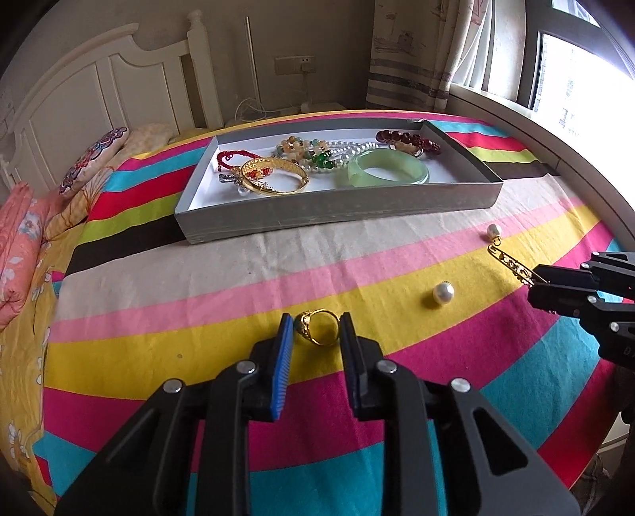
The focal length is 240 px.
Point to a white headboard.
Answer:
(99,79)

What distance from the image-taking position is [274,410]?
0.216 feet

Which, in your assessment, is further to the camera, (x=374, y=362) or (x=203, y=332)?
(x=203, y=332)

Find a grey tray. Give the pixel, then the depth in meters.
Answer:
(337, 212), 0.176 meters

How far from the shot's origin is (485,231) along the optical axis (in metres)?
0.177

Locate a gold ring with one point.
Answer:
[318,326]

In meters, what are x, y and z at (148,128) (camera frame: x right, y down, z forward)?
(-0.683, -0.537, 0.709)

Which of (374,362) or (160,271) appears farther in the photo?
(160,271)

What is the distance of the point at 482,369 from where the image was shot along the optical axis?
4.19 inches

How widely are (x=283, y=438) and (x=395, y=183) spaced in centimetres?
19.0

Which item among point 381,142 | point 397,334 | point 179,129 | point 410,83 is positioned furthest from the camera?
point 179,129

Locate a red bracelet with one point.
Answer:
(409, 141)

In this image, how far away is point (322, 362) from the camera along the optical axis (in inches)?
4.70

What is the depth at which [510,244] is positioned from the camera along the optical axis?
166 millimetres

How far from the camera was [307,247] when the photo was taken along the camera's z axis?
6.73 inches

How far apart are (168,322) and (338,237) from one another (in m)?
0.132

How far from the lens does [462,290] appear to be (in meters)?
0.141

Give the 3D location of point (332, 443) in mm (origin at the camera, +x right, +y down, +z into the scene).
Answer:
(7, 86, 92)

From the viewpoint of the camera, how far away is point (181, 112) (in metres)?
0.779

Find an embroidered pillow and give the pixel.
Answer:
(93, 158)

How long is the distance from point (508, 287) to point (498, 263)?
23 millimetres

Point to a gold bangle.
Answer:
(274, 174)

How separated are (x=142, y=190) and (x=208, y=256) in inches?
7.65
